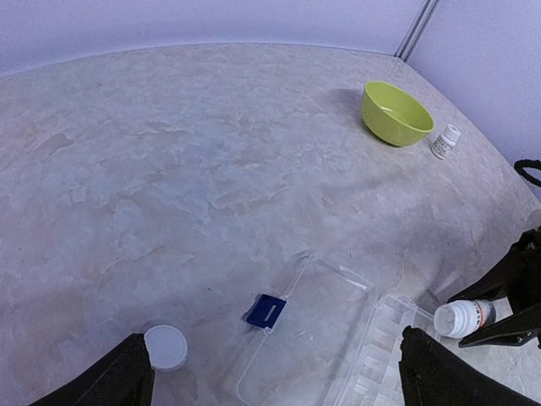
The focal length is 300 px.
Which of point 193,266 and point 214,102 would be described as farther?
point 214,102

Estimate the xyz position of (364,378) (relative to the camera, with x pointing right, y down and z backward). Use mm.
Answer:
(70, 131, -190)

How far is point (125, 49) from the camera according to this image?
405 mm

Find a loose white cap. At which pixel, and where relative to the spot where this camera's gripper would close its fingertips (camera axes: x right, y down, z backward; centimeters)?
(165, 347), offset (-6.7, 3.8, -6.8)

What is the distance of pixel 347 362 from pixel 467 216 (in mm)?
275

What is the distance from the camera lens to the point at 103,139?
0.863 ft

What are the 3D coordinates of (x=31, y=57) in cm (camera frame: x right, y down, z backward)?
(-37.3, -22.6, -31.9)

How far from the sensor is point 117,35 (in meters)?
0.38

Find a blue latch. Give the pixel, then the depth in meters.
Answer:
[265,310], 0.202 meters

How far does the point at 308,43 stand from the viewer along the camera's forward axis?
58.3 centimetres

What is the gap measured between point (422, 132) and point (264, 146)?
20.2 centimetres

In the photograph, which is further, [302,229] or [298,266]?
[302,229]

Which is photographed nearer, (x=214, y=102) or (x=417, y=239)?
(x=417, y=239)

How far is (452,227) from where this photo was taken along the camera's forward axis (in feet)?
1.05

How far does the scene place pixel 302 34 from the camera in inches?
21.78

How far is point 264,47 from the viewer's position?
0.48m

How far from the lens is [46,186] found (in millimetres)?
215

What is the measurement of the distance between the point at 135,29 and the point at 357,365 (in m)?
0.53

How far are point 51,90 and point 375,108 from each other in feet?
1.36
